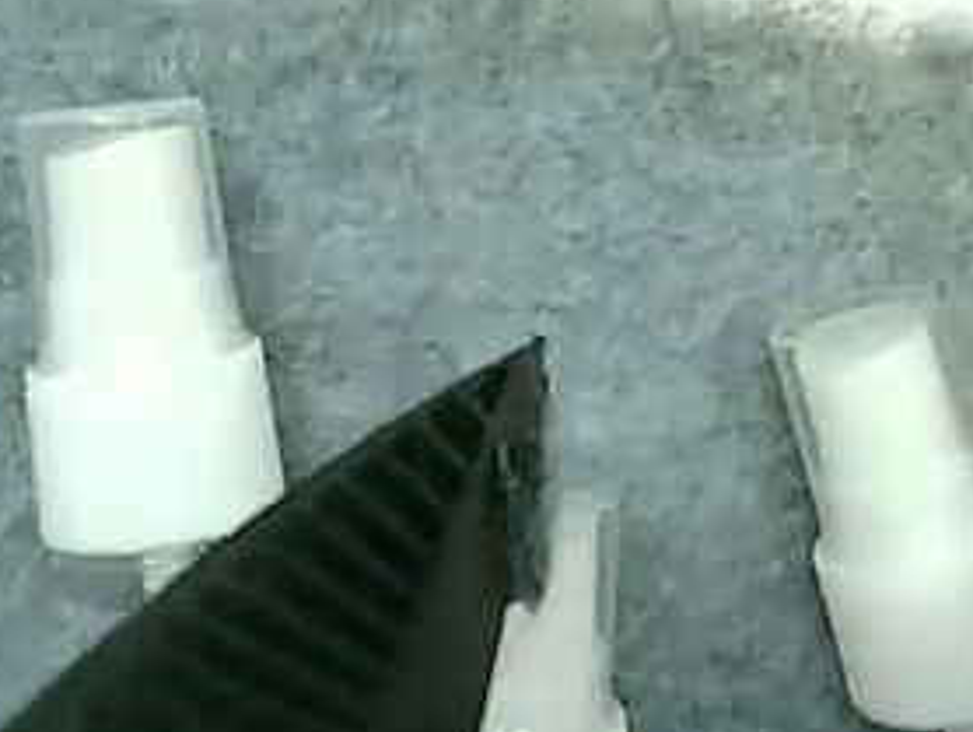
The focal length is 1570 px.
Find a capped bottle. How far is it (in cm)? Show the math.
Location: (141, 344)
Edges: (39, 344), (241, 324)
Span in the image = sqrt((241 - 39)^2 + (344 - 324)^2) = 203 px
Actual span ≈ 1.8 cm
Distance = focal length * actual span / span in the image = 1570 * 1.8 / 203 = 13.9 cm
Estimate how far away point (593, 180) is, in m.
0.17
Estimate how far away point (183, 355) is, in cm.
14.5
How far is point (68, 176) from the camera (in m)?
0.15
